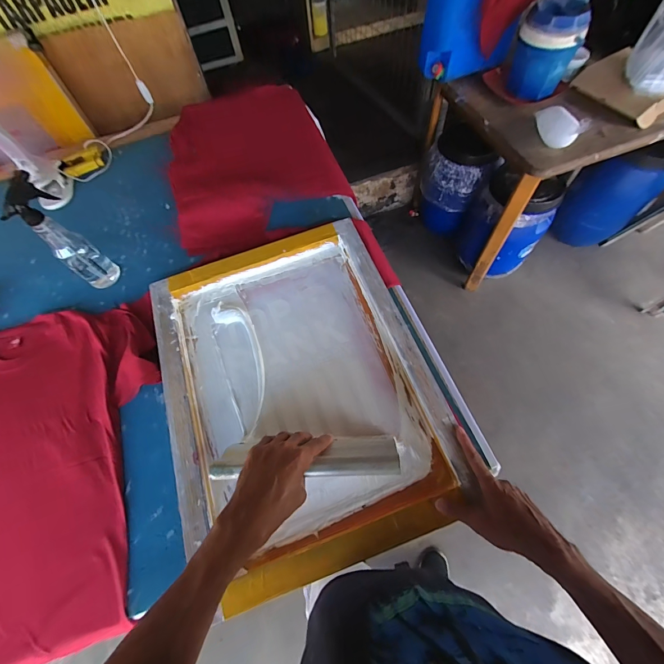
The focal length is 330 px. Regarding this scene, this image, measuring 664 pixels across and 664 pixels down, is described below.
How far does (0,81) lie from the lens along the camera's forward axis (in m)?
0.911

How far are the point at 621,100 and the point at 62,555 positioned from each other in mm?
1826

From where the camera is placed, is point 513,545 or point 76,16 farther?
point 76,16

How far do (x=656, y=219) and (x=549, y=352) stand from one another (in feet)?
2.798

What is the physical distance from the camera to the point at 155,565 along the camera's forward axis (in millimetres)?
509

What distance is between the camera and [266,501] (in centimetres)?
36.9

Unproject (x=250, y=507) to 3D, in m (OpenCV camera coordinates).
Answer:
(-0.091, 0.196, 0.363)

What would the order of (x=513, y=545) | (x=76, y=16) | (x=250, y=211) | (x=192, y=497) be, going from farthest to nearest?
(x=76, y=16) > (x=250, y=211) > (x=192, y=497) > (x=513, y=545)

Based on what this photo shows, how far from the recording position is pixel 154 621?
29.5cm

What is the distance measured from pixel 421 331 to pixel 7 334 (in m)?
0.890

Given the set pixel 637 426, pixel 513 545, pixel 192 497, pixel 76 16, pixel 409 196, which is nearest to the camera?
pixel 513 545

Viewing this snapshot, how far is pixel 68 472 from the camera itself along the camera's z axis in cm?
58.0

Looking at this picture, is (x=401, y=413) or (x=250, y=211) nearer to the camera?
(x=401, y=413)

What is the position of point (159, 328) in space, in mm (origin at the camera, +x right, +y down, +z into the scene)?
(-346, -7, 653)

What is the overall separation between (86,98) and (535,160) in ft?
4.653

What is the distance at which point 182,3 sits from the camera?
6.555 ft

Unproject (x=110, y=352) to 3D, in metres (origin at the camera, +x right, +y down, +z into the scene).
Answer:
(-0.447, 0.041, 0.659)

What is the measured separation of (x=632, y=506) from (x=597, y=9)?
1.956 meters

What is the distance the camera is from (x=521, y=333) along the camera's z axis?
1.605 m

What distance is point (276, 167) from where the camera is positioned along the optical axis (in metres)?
0.829

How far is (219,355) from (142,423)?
0.184m

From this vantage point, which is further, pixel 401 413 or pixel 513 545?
pixel 401 413

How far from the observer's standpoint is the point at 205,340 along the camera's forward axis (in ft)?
2.195
